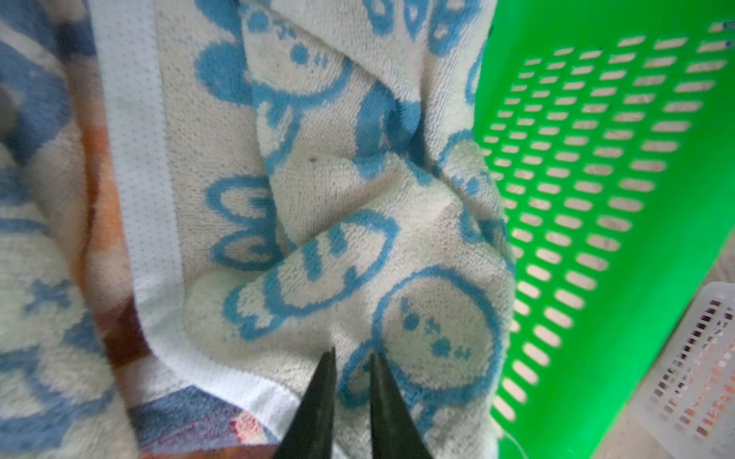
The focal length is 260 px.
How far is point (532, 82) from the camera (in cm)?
13.2
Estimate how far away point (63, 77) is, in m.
0.07
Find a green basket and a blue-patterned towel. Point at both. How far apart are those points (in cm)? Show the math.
Green basket: pixel (606, 117), depth ≈ 10.4 cm
Blue-patterned towel: pixel (310, 199), depth ≈ 9.0 cm
Difference in the image plane ≈ 12.2 cm
Depth difference = 10.4 - 9.0 = 1.4 cm
Straight-line distance = √(difference in the image plane² + depth difference²) = √(12.2² + 1.4²) = 12.3 cm
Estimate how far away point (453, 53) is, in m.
0.10
